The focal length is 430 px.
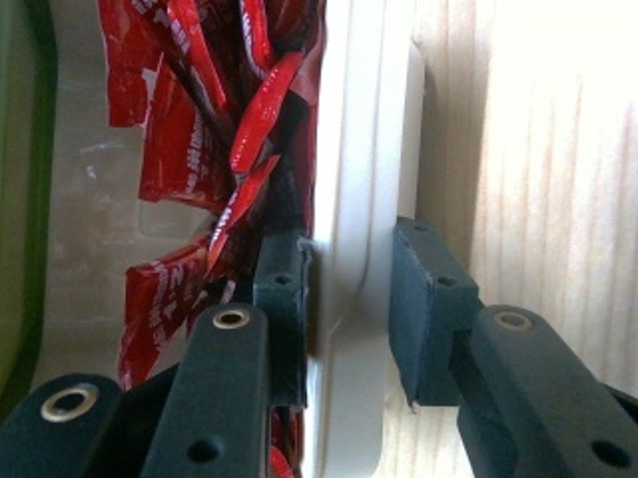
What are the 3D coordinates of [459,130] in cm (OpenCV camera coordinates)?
(4.5, -3.5, 14.1)

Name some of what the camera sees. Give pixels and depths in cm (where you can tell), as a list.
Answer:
- green lid (6, 200): 11.3 cm
- red packets (198, 122)

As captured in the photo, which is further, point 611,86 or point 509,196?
point 509,196

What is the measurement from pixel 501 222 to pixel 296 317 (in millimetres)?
78

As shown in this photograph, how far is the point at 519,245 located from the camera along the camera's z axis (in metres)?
0.120

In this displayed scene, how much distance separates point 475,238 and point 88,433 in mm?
114

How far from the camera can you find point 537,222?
0.116m

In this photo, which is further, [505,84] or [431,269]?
[505,84]

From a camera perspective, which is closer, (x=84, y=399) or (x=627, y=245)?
(x=84, y=399)

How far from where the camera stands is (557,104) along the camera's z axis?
0.368 feet

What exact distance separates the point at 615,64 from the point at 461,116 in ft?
0.147

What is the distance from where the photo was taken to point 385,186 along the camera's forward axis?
0.290ft

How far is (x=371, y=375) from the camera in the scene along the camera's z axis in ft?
0.297

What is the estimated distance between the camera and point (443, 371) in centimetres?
7.5

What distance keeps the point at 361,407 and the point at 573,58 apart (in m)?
0.099

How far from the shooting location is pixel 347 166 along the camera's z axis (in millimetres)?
84

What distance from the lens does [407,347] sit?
0.080 meters

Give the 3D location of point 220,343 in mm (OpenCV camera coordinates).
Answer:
(-15, 16, 64)
